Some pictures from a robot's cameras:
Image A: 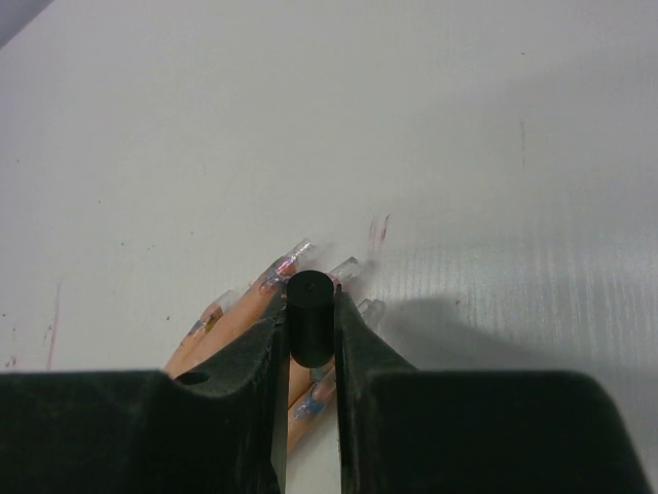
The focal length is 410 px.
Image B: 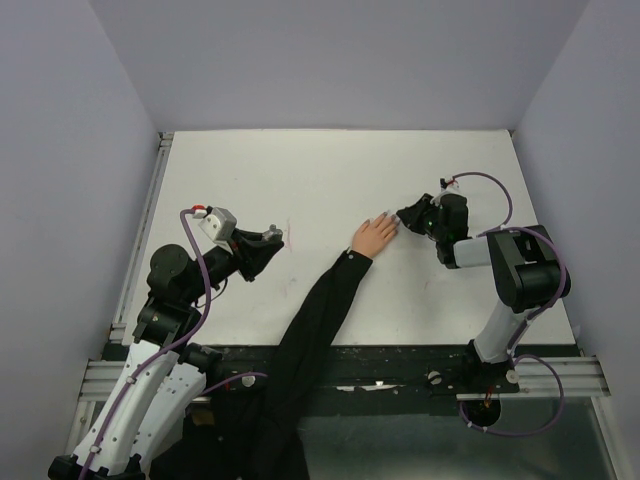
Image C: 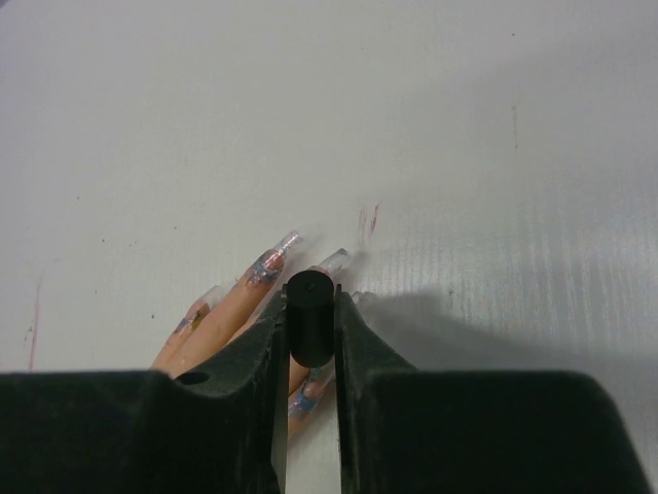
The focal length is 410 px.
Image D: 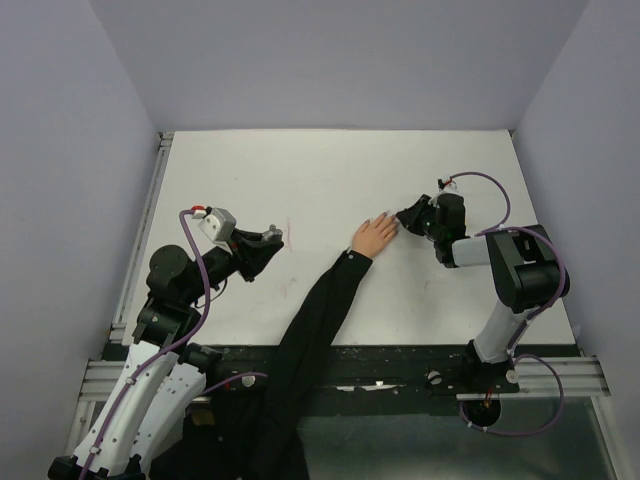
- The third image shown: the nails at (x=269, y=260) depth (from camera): 180mm
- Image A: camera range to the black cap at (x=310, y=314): 118mm
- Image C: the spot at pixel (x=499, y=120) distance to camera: 149mm
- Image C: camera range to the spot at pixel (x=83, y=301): 297mm
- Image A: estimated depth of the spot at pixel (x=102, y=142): 353mm
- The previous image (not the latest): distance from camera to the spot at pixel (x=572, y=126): 136mm
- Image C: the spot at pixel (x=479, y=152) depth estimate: 152mm
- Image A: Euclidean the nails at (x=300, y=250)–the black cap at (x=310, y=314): 72mm
